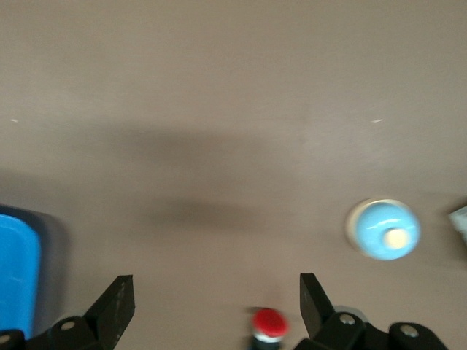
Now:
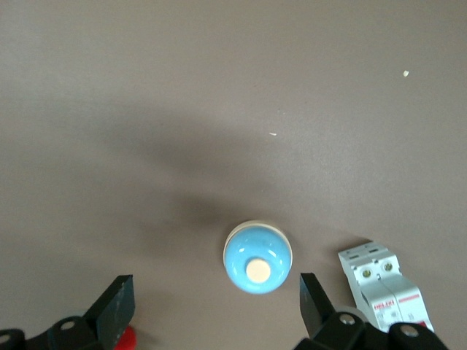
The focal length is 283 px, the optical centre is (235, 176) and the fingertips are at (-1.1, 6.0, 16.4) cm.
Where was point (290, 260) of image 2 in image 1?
[418, 226]
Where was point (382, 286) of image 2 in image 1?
out of view
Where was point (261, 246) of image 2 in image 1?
[390, 218]
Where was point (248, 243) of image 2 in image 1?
[378, 218]
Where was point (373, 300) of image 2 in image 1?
out of view
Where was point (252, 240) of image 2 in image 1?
[381, 215]
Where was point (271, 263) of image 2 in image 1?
[405, 231]
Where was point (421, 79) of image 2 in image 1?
out of view
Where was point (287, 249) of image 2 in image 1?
[412, 217]
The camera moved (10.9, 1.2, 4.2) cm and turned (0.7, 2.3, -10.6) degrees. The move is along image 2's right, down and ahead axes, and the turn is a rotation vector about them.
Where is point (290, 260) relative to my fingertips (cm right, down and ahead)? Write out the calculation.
Same point in image 1: (418, 226)
Lens distortion: small
Corrected for the turn = (418, 226) rotated by (-0.7, -2.3, 10.6) degrees = (391, 259)
Shift in x = 391 − 290 = 101 px
Pixels from centre = 391 − 235 = 156 px
Depth = (focal length × move right − pixels from centre × move ahead) ÷ shift = (283 × 10.9 − 156 × 4.2) ÷ 101 = (3084.7 − 655.2) ÷ 101 = 2429.5 ÷ 101 = 24.1 cm
Right of the camera = (x − centre x) × depth ÷ focal length = (290 − 235) × 24.1 ÷ 283 = 4.7 cm
Down from the camera = (y − centre y) × depth ÷ focal length = (260 − 176) × 24.1 ÷ 283 = 7.2 cm
Offset = (right, down, depth) − fingertips = (4.7, 7.2, 24.1) − (-1.1, 6.0, 16.4) = (5.8, 1.2, 7.7) cm
Between the fingers? no
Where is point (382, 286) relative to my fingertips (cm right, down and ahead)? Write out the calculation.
Same point in image 1: out of view, so can't triangulate
Depth by eye ≈ 21.3 cm
Right of the camera ≈ 11.2 cm
Down from the camera ≈ 8.4 cm
Offset = (right, down, depth) − fingertips = (11.2, 8.4, 21.3) − (-1.1, 6.0, 16.4) = (12.3, 2.4, 4.9) cm
Between the fingers? no
